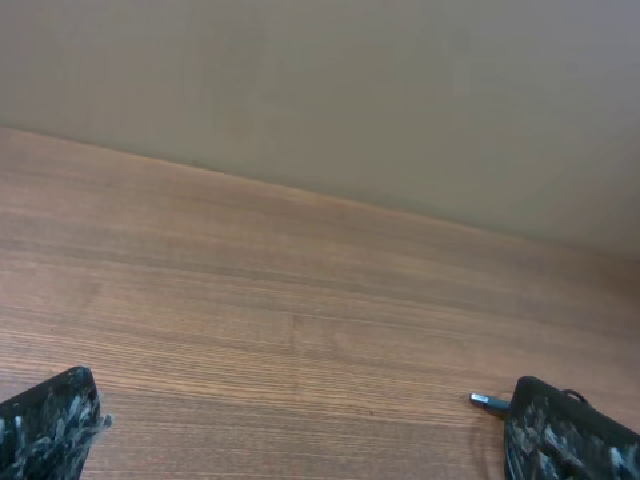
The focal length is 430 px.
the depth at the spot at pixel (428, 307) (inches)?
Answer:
18.1
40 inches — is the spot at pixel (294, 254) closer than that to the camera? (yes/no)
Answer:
yes
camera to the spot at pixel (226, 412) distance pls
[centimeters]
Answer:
28.2
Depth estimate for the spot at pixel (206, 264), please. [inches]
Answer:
16.2
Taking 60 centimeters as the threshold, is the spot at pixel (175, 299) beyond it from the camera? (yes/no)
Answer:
no
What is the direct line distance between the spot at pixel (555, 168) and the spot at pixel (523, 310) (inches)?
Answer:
11.0
